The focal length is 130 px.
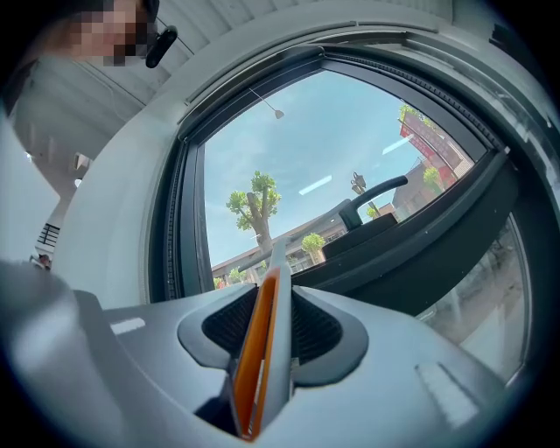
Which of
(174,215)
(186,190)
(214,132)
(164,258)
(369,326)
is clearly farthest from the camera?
(214,132)

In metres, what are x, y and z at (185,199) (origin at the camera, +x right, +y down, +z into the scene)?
(-0.312, -0.081, 0.402)

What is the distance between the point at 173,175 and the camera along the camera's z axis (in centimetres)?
41.2

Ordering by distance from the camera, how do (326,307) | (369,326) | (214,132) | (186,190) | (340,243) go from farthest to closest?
1. (214,132)
2. (186,190)
3. (340,243)
4. (326,307)
5. (369,326)

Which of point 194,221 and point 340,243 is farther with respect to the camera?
point 194,221

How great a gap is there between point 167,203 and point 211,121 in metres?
0.441

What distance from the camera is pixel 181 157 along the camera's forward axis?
0.469 metres

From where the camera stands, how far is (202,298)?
6.5 cm

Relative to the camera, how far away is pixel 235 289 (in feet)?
0.283

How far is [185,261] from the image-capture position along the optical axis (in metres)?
0.308

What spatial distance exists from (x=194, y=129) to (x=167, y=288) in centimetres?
68.1

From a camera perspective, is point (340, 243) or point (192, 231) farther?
point (192, 231)

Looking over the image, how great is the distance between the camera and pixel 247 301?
88 millimetres

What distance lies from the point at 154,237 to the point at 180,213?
0.108 meters

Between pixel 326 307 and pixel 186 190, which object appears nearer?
pixel 326 307

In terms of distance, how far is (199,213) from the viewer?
452 millimetres

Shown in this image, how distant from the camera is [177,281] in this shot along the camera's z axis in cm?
26.7

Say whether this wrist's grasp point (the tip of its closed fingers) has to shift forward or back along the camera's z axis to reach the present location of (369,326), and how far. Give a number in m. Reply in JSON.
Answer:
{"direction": "back", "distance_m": 0.066}

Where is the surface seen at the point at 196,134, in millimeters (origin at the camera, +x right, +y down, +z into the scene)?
(-394, -434, 523)

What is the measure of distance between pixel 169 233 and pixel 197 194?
213mm

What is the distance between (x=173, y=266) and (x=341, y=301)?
373 mm

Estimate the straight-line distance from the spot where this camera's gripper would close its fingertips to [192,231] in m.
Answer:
0.371

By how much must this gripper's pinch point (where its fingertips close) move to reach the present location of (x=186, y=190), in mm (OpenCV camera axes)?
(-319, -170, 315)

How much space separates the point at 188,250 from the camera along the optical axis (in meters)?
0.331

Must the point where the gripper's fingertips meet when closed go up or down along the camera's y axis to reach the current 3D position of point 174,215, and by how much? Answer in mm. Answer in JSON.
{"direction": "up", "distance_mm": 74}

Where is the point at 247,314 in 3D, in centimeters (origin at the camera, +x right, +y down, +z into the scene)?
(-2.2, 7.0, 8.8)

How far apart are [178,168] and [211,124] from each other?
28.6 centimetres
